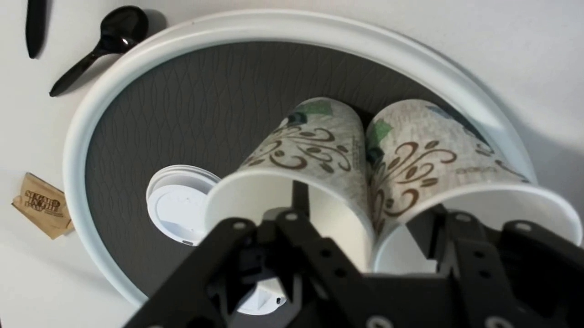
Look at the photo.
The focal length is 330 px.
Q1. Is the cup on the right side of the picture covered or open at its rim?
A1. The cup on the right is open at its rim.

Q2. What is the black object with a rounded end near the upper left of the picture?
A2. A black plastic spoon

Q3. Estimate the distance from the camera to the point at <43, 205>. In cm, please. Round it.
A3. 37cm.

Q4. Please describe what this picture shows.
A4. A black robotic gripper is positioned over two patterned paper cups and white lids on a round grey tray with a white rim, with a black spoon and brown packets on the white surface beside it.

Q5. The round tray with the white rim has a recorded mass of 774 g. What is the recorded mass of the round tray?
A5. The recorded mass of the round tray is 774 g.

